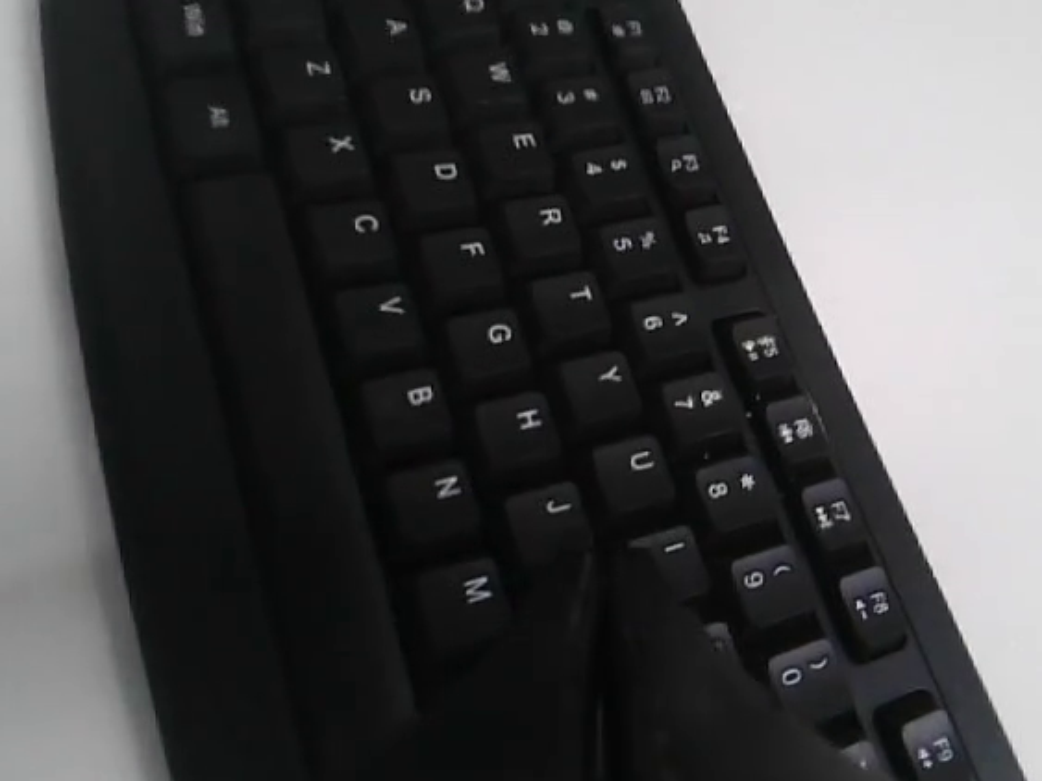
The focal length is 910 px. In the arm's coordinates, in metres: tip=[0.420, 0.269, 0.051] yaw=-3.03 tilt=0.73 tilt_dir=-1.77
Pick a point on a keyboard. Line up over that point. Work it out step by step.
Keyboard: at (441, 306)
Spot straight below the gripper: (526, 676)
Offset right in the picture ≈ -0.019 m
Offset up in the picture ≈ 0.070 m
Picture right, in the arm's axes = (cos(yaw), sin(yaw)) = (cos(-3.03), sin(-3.03)) = (-0.994, -0.111)
Picture up, in the arm's axes = (-sin(yaw), cos(yaw)) = (0.111, -0.994)
Move = offset right × picture right + offset up × picture up = -0.019 × (-0.994, -0.111) + 0.070 × (0.111, -0.994) = (0.027, -0.067) m
Target = tip + move = (0.420, 0.269) + (0.027, -0.067) = (0.447, 0.202) m
Distance to move = √(0.027² + (-0.067)²) = 0.072 m
Already lined up (within 0.02 m)? 0.072 ≥ 0.02, so no
